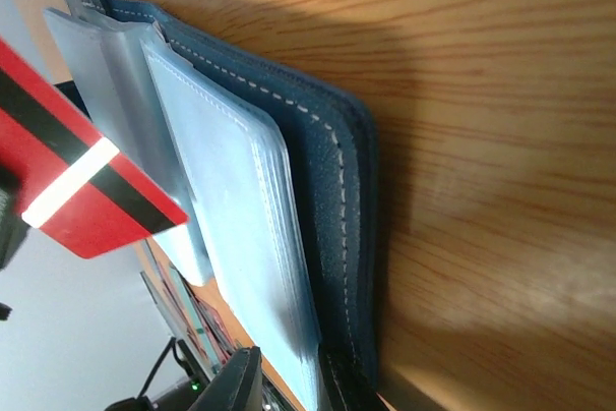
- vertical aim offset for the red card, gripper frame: 30 mm up
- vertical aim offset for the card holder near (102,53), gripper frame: 67 mm up
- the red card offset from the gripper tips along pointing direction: 38 mm
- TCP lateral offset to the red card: 61 mm to the left
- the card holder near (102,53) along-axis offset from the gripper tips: 42 mm
